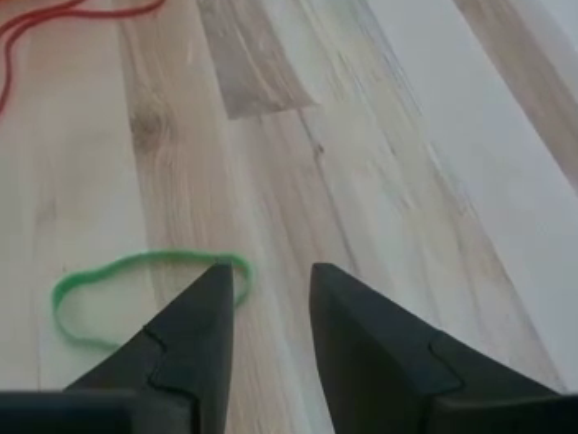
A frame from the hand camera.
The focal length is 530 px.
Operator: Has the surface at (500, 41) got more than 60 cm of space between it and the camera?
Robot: No
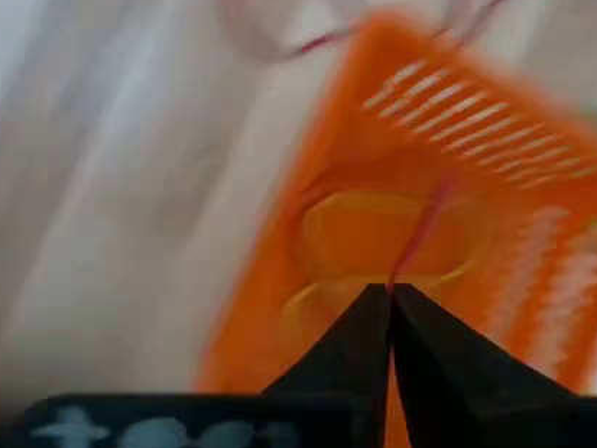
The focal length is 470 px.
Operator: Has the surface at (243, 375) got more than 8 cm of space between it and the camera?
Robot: Yes
